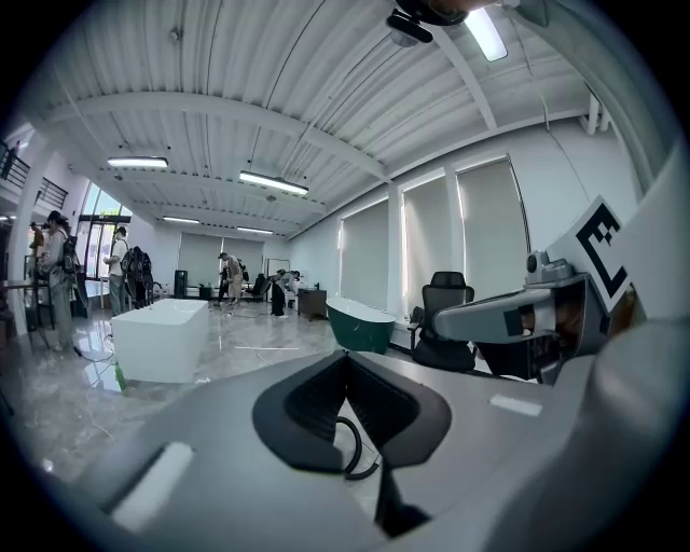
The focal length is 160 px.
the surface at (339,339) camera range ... 7.9 ft.
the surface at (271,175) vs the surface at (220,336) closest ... The surface at (220,336).
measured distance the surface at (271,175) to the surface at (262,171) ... 0.6 ft.
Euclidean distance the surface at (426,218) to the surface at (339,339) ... 7.5 ft.
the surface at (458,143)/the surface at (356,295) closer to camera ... The surface at (458,143).
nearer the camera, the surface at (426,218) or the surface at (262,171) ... The surface at (426,218).
